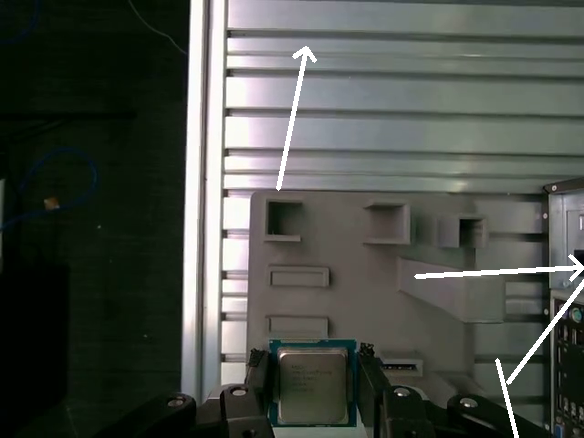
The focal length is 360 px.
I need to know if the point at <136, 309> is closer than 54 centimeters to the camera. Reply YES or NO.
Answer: NO
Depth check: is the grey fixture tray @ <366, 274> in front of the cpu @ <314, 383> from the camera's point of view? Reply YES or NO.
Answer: NO
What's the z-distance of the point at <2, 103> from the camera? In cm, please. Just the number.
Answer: 119.0
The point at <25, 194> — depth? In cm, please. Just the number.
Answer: 118.1
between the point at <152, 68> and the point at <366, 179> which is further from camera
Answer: point at <152, 68>
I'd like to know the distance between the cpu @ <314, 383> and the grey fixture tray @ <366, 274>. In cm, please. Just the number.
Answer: 20.7
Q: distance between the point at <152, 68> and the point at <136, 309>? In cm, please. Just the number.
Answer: 80.4
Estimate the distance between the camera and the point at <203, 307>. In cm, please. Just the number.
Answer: 35.1
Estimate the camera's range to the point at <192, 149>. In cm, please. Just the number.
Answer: 35.1
